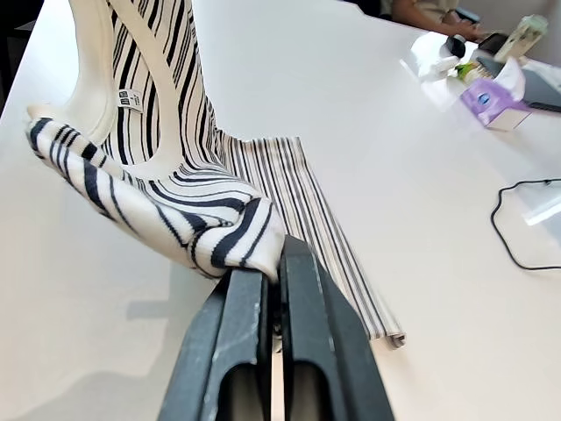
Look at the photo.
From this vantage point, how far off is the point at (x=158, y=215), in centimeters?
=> About 7.3 centimeters.
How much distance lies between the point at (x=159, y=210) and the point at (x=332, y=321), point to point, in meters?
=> About 0.052 meters.
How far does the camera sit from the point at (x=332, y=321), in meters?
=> About 0.060 meters.
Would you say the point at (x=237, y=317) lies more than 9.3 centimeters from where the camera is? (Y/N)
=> N.
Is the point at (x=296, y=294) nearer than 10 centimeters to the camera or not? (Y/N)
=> Y.
